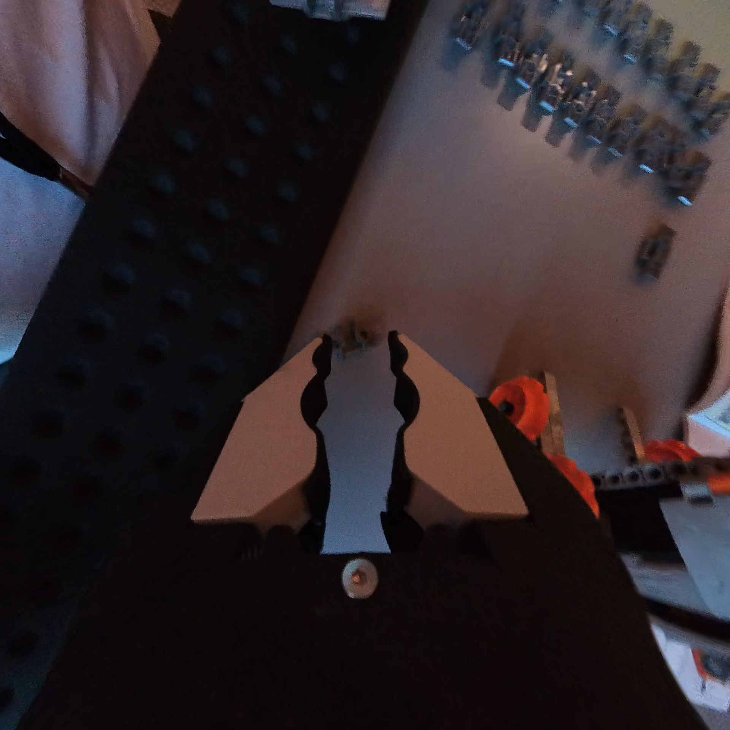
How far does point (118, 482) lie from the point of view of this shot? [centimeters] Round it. Approx. 13cm
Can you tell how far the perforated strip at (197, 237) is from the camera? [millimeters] Approx. 133mm
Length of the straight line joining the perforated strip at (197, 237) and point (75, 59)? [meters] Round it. Approx. 0.11m
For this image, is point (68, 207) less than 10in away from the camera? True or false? True
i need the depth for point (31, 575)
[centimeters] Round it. Approx. 12cm
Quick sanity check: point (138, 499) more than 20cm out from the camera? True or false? False
